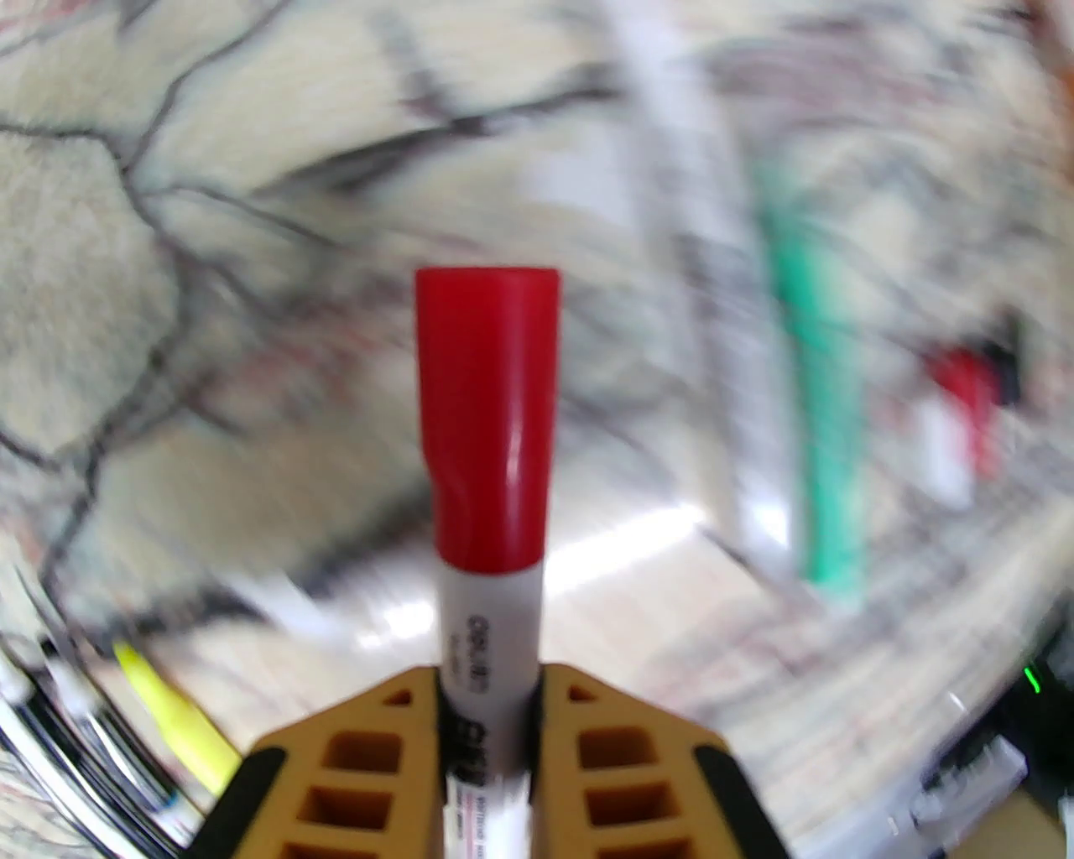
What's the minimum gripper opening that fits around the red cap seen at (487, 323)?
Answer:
1.5 cm
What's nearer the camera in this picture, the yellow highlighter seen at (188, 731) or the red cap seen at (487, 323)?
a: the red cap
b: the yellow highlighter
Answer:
a
